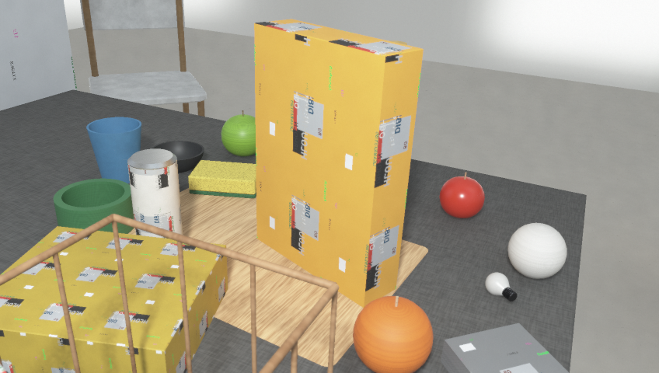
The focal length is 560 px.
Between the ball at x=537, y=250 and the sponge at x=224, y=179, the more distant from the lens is the sponge.
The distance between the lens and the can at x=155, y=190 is 62.0 cm.
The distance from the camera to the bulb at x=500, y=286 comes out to 63.3 cm.
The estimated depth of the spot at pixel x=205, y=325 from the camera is 56.4 cm.
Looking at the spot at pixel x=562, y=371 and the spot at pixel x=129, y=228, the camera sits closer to the spot at pixel x=562, y=371.
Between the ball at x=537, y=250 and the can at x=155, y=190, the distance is 43.5 cm.
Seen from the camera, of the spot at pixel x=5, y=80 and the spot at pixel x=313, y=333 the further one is the spot at pixel x=5, y=80.
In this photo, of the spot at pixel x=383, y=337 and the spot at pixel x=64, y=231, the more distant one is the spot at pixel x=64, y=231.
